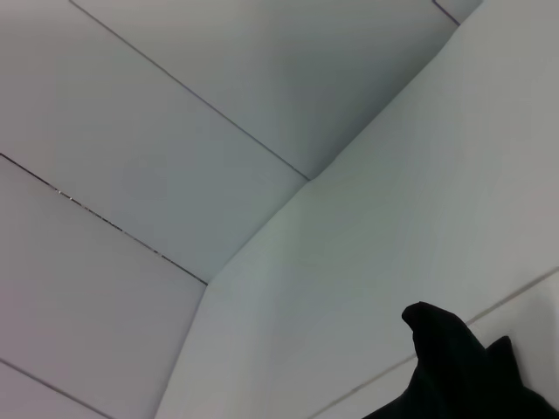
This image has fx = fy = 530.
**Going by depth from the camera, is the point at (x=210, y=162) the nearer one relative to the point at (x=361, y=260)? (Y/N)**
N.

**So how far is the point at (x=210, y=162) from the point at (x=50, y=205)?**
~35.5cm.

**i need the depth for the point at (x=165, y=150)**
~106.7cm.

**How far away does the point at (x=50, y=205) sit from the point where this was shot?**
~111.9cm.

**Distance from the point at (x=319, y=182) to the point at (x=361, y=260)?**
~38.1cm.

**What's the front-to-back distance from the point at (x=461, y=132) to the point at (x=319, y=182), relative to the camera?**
~37.9cm.

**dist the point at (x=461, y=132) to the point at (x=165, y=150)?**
~62.3cm.

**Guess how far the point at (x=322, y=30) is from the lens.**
~91.0cm.

